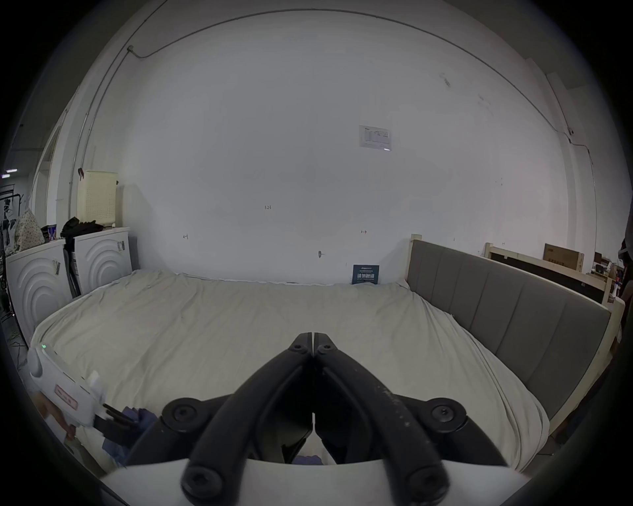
Subtracting the depth of the point at (202,330) from that of the point at (318,267) gives 0.650 m.
The point at (333,265) appears at a camera distance of 1.199 m.
A straight line from the point at (333,265) to the point at (284,240) would be 0.353 m long.
From where the picture was taken, the point at (284,240) is about 1.165 m away.
In camera coordinates, the point at (210,197) has a depth of 1.101 m.
A string stretched from the point at (429,238) to the point at (318,267) would measure 0.817 m.
